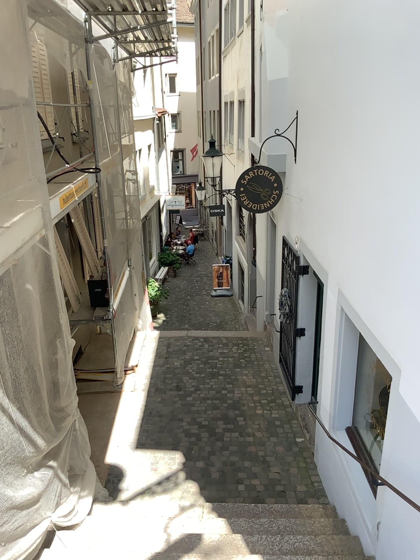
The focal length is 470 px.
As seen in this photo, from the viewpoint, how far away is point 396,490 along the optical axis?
2805 millimetres

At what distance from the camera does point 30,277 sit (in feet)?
10.3

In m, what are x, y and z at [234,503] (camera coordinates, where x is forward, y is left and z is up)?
(4.39, -0.22, -2.12)

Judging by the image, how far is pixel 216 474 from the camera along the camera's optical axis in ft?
15.9

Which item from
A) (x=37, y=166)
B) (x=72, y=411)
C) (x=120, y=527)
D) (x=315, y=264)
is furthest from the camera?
(x=315, y=264)

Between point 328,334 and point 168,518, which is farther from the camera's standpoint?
point 328,334

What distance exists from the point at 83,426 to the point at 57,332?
1304 millimetres

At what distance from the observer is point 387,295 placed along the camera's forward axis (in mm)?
2904

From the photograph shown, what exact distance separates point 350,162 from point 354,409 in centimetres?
222

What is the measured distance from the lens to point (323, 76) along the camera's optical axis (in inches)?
163

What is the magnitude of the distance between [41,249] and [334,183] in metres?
2.39

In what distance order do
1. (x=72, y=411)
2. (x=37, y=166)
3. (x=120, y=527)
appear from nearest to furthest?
(x=37, y=166) → (x=120, y=527) → (x=72, y=411)

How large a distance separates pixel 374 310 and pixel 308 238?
1.98 meters

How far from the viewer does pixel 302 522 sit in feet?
13.0

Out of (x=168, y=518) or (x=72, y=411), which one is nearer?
(x=168, y=518)

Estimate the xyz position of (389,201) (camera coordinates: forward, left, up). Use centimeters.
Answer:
(279, -107, 46)

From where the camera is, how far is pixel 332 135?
3914 millimetres

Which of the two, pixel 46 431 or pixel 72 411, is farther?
pixel 72 411

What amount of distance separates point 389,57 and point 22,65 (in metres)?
2.19

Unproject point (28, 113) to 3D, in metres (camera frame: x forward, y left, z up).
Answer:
(2.99, 1.17, 1.05)

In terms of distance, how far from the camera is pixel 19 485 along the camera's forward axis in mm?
2799

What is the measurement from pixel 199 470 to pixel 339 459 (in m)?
1.51

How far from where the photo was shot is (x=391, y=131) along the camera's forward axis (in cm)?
270
